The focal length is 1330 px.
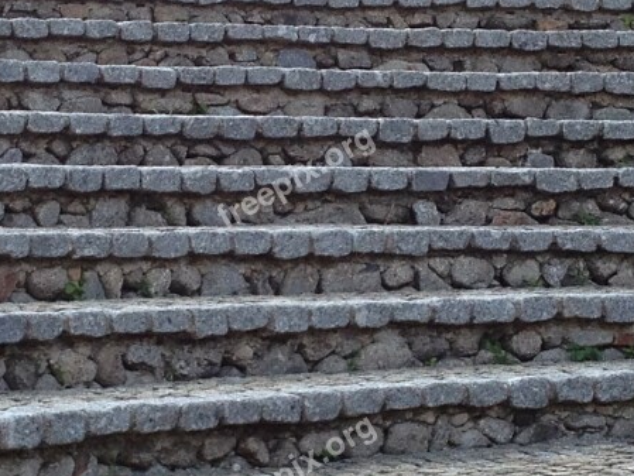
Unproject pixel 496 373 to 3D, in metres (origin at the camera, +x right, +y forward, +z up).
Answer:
(0.91, 6.75, -0.69)

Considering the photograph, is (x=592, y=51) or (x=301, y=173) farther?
(x=592, y=51)

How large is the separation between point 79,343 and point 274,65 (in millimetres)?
3802

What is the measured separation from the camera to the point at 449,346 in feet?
23.1

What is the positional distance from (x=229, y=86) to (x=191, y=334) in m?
2.81

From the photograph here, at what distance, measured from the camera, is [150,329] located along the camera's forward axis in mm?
6342

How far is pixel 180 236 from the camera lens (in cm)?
691

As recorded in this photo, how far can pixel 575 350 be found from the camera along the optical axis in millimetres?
7150

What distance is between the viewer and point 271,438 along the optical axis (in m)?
6.17

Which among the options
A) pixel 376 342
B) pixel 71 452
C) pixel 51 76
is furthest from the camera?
pixel 51 76

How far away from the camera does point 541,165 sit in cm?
871

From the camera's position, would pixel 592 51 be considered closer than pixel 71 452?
No

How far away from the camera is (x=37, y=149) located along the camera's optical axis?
795 centimetres

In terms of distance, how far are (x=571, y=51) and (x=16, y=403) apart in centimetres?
553

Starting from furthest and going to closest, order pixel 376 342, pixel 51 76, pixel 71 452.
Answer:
pixel 51 76 → pixel 376 342 → pixel 71 452

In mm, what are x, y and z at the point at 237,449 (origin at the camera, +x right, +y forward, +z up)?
(-364, 6133, -974)

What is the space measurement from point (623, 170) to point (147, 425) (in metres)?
3.76

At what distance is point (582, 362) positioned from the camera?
713cm

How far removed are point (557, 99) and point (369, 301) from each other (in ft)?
10.2

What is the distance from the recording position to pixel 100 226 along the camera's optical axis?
7.48 meters

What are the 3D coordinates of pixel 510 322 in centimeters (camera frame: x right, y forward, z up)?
(102, 702, -45)

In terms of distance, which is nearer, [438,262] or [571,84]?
[438,262]

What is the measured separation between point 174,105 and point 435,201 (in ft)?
6.29
